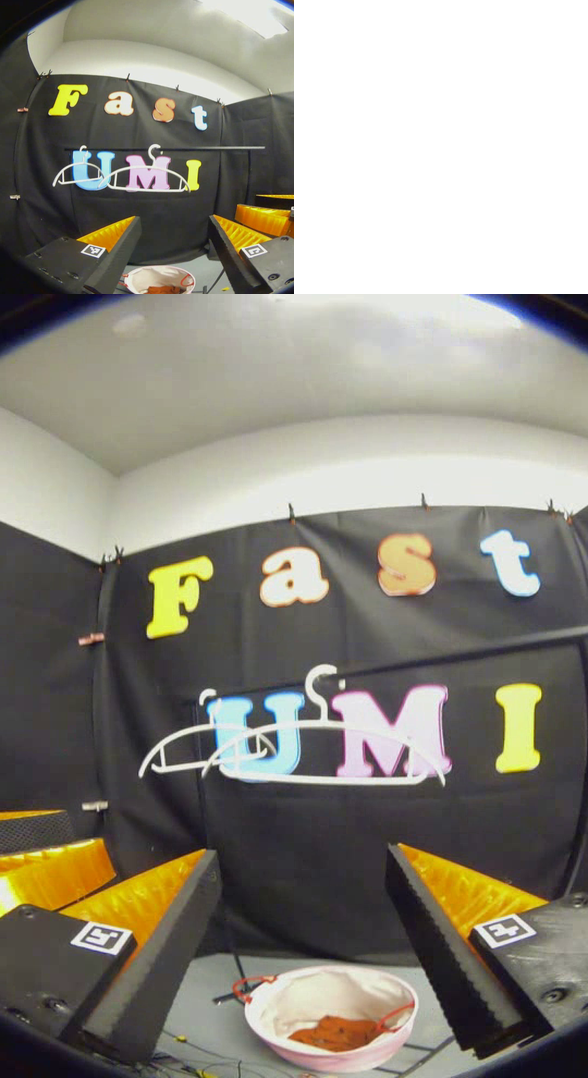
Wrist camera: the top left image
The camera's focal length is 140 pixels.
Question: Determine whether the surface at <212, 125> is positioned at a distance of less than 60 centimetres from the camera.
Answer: nope

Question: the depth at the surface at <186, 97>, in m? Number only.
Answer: 1.318

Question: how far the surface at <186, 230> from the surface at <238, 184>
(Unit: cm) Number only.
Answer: 70.7

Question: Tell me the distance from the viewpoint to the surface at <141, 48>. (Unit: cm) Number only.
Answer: 184.2

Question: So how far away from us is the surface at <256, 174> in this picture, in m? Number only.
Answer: 0.838

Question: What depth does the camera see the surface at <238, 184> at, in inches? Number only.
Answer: 41.7

